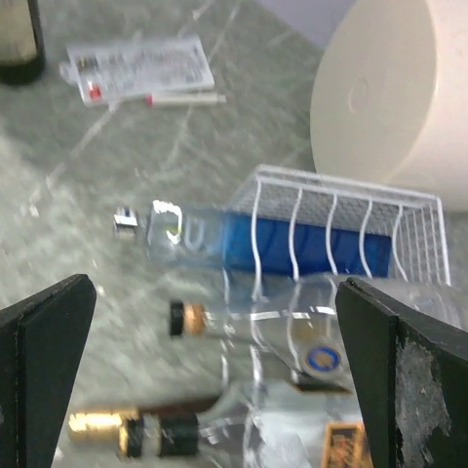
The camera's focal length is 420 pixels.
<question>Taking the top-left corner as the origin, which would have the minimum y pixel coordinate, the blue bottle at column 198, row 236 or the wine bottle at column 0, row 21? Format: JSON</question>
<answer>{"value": "the wine bottle"}</answer>
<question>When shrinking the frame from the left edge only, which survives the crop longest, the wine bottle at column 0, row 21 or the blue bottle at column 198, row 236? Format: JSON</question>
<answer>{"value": "the blue bottle"}</answer>
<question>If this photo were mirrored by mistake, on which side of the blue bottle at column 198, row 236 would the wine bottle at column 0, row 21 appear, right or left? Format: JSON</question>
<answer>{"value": "right"}</answer>
